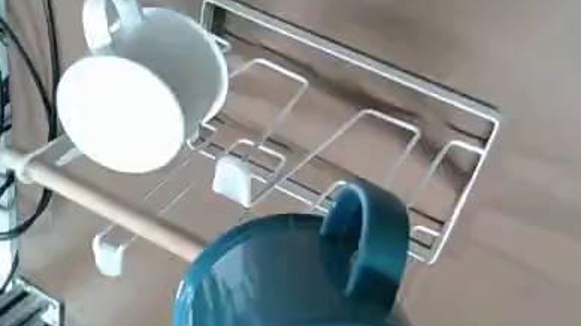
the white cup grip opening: 74 millimeters.
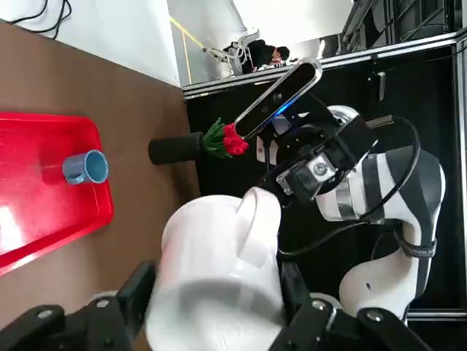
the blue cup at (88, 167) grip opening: 64 millimeters.
